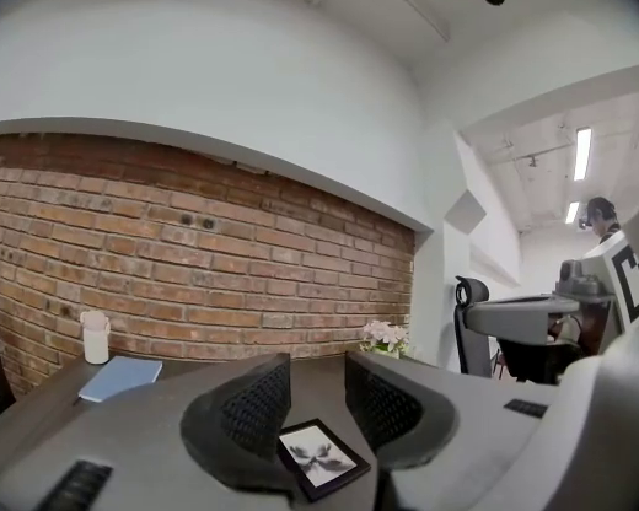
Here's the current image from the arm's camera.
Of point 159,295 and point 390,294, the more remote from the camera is point 390,294.
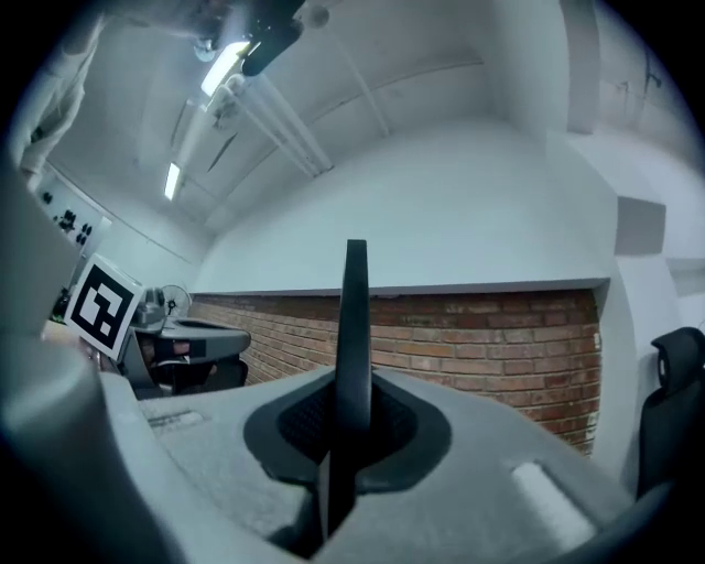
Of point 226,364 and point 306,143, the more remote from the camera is point 306,143.
